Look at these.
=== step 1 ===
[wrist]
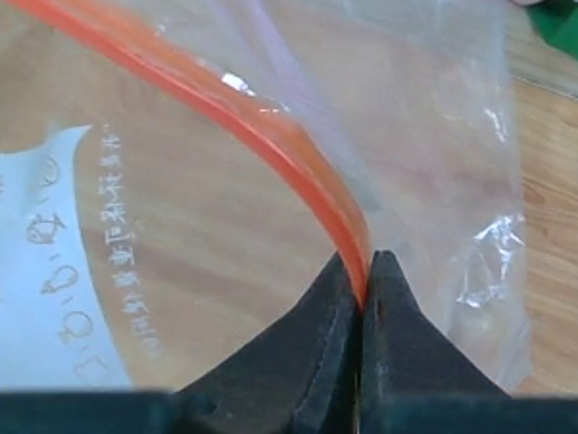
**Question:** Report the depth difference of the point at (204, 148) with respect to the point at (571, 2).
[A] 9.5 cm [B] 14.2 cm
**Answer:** A

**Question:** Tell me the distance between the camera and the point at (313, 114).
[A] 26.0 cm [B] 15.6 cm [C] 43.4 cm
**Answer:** C

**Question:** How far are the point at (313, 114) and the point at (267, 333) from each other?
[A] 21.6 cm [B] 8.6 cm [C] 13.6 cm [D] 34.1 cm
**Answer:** D

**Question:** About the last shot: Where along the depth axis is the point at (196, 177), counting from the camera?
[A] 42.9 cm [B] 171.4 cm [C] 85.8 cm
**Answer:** A

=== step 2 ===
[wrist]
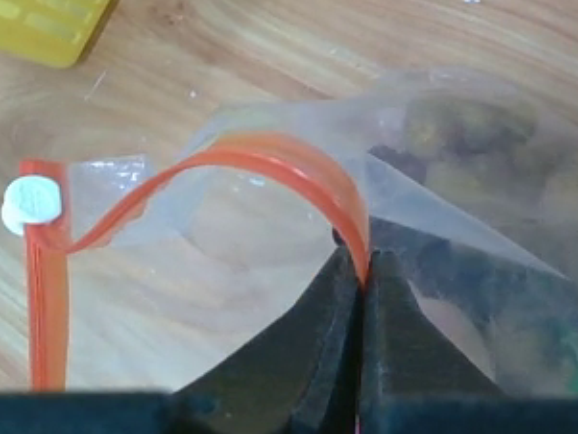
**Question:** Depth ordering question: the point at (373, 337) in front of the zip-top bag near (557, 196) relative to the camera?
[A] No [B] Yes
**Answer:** B

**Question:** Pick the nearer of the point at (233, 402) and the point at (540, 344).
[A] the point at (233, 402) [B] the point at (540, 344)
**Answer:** A

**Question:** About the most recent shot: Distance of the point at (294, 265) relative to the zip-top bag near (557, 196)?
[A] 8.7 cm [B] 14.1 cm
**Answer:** B

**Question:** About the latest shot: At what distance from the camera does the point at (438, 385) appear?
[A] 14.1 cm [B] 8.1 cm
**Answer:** B

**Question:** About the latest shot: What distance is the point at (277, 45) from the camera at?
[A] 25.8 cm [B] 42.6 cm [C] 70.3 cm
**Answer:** B

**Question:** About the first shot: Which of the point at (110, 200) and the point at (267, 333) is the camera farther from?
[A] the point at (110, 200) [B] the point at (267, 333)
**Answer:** A

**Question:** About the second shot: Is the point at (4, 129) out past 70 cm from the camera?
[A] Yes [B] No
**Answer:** B

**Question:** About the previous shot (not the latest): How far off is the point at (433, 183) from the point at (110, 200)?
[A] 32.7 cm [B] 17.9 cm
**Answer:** B

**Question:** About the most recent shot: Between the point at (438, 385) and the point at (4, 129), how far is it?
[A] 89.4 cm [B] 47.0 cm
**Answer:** B

